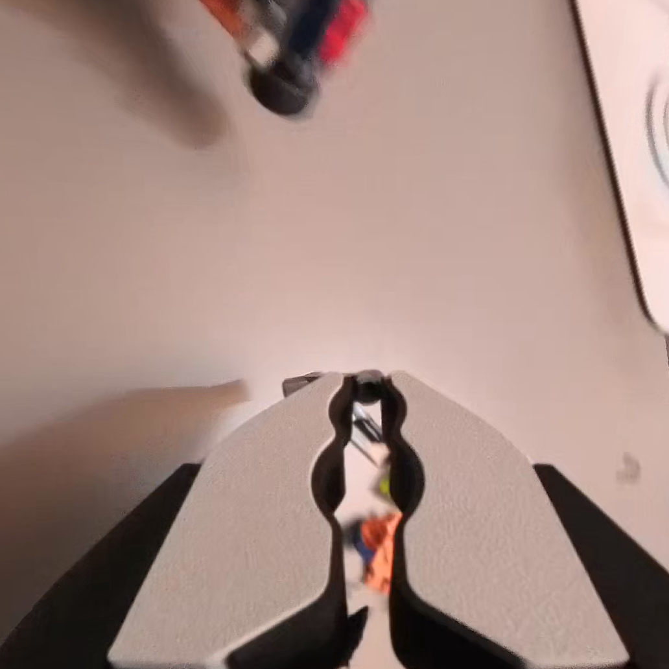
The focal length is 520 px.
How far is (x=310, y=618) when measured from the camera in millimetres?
65

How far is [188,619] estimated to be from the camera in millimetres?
65

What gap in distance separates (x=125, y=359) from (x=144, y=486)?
3.9 centimetres

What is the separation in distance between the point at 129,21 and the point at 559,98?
214mm

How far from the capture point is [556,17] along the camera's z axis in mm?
301

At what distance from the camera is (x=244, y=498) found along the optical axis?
85mm

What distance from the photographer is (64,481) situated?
0.494 ft

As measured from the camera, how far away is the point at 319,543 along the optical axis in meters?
0.076

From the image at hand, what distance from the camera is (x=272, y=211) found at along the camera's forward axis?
0.198 meters

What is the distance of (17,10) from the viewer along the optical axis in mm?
170

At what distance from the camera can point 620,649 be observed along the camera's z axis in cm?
5.7

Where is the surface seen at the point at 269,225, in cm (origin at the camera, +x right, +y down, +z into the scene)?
(-2.2, -3.6, 19.7)

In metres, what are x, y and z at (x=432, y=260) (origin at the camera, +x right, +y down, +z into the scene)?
(0.044, -0.030, 0.232)

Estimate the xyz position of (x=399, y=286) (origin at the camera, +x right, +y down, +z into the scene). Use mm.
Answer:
(28, -18, 221)

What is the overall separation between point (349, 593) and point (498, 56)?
0.257 m
